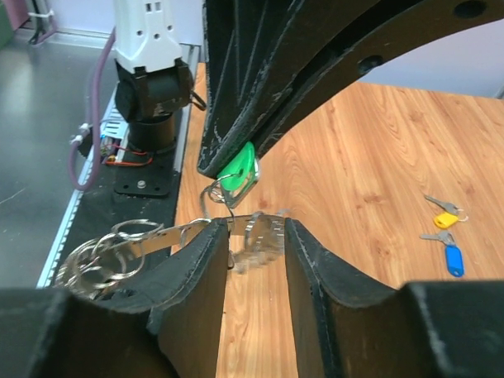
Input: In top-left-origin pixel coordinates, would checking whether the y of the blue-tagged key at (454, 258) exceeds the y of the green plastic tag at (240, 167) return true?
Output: yes
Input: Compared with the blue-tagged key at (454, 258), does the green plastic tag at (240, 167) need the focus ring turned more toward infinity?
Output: no
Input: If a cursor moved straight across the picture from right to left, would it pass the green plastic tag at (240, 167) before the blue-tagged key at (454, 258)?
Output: no
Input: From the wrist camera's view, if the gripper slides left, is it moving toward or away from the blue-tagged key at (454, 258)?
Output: away from
